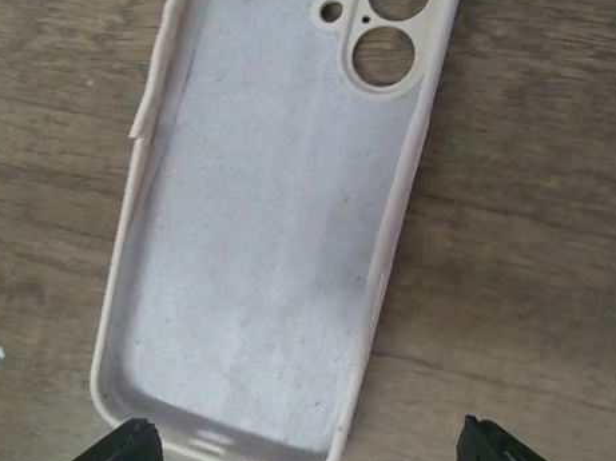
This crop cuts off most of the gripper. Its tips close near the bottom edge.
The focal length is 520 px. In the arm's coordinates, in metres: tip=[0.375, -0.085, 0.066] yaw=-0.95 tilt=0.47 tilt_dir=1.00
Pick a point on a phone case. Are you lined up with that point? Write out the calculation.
Phone case: pixel (273, 166)
Spot straight below the gripper: (342, 390)
Error right in the image ≈ -0.019 m
Error up in the image ≈ 0.061 m
Image right, in the arm's axes = (cos(yaw), sin(yaw)) = (cos(-0.95), sin(-0.95)) = (0.582, -0.813)
Image up, in the arm's axes = (-sin(yaw), cos(yaw)) = (0.813, 0.582)
Move = error right · image right + error up · image up = -0.019 · (0.582, -0.813) + 0.061 · (0.813, 0.582) = (0.039, 0.051) m
Goal = tip + move = (0.375, -0.085) + (0.039, 0.051) = (0.414, -0.034) m
Length of the move = √(0.039² + 0.051²) = 0.064 m
Lined up (within 0.02 m)? 0.064 ≥ 0.02, so no
